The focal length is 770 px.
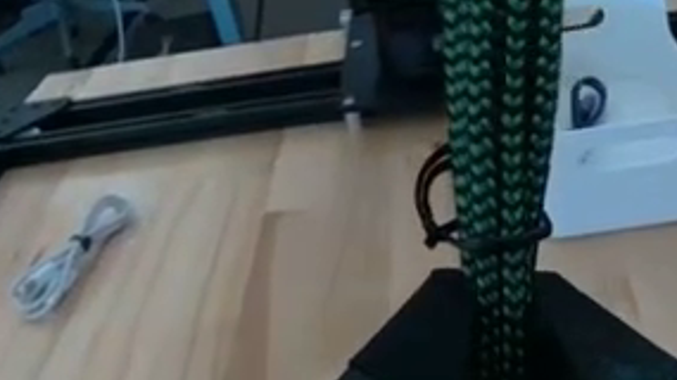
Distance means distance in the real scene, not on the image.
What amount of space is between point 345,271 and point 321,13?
2622 mm

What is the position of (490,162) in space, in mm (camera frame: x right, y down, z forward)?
(18, -3, 89)

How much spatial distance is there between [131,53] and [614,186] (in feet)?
9.48

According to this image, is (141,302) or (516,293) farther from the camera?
(141,302)

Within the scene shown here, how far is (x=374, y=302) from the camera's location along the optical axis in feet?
1.51

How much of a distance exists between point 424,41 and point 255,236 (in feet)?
0.69

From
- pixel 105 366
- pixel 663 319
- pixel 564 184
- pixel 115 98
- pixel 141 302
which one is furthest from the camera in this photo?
pixel 115 98

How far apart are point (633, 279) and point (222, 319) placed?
0.24 metres

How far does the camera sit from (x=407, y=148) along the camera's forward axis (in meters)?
0.59

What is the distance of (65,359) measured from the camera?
0.48m

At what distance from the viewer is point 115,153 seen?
2.250 ft

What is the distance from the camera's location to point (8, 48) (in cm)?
351.6

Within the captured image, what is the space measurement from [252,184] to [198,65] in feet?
0.78

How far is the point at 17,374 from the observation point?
0.48 meters

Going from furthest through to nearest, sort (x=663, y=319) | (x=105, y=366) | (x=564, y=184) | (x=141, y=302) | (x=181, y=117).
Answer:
1. (x=181, y=117)
2. (x=141, y=302)
3. (x=105, y=366)
4. (x=564, y=184)
5. (x=663, y=319)

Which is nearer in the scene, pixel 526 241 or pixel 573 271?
pixel 526 241

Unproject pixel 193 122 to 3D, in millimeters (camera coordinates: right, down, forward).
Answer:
(-120, -57, 670)

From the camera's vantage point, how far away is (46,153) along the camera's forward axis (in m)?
0.70

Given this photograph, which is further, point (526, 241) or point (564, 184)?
point (564, 184)

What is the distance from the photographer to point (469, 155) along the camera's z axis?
90 millimetres

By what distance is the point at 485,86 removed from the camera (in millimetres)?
87

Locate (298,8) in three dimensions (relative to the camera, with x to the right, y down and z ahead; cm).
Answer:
(-15.1, -72.3, 309.7)

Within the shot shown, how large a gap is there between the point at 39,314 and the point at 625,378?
19.80 inches
